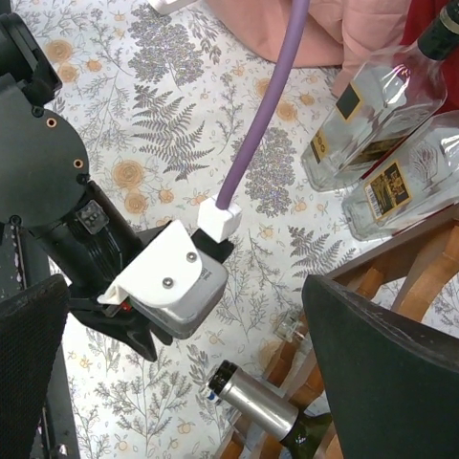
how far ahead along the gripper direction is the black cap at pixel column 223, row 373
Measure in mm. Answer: 43 mm in the pointing direction.
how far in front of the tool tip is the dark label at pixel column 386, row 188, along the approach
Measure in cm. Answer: Estimated 23.7 cm.
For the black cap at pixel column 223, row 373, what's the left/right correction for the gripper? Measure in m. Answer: Looks like 0.027 m right.
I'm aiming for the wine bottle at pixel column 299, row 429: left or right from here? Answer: Right, judging by the image.
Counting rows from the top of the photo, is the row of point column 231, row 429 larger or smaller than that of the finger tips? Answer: The row number is larger for point column 231, row 429.
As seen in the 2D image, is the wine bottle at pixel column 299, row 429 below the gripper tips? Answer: Yes.
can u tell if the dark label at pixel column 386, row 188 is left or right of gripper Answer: Right, judging by the image.
